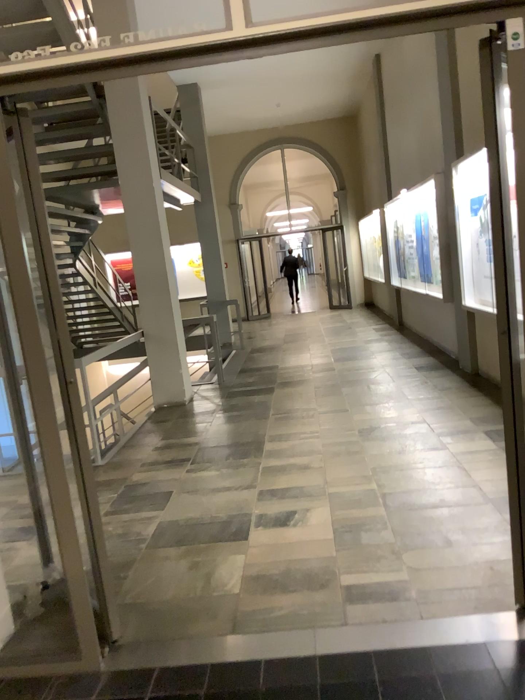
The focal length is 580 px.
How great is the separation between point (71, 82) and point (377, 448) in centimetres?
325

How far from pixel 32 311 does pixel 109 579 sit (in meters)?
1.48

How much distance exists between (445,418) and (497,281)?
300 cm

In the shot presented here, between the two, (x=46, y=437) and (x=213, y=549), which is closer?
(x=46, y=437)

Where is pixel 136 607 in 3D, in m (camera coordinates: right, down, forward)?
(-0.57, 1.16, 2.60)

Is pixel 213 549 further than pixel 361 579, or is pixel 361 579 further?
pixel 213 549

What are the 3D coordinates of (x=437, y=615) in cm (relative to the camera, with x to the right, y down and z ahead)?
(68, 105, 229)

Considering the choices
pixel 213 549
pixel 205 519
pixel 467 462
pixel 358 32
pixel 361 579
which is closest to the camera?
pixel 358 32

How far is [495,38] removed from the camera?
1.88 m

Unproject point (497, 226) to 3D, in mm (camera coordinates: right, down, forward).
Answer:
(802, -414, 1988)

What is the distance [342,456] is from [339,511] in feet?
3.00

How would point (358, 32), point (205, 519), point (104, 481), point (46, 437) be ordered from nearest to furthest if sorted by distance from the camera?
point (358, 32), point (46, 437), point (205, 519), point (104, 481)

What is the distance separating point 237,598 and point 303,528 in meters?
0.70

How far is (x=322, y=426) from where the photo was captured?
4961 mm

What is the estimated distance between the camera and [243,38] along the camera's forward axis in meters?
1.83

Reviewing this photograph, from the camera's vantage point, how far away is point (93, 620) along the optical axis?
7.48 feet

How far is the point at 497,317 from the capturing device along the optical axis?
6.98 feet

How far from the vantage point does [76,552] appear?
217 centimetres

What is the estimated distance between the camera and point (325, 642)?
2.20 m

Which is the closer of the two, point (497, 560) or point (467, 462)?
point (497, 560)

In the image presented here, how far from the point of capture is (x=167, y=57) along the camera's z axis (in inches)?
73.1

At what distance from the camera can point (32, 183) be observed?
2049mm

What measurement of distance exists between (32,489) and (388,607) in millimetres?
1523
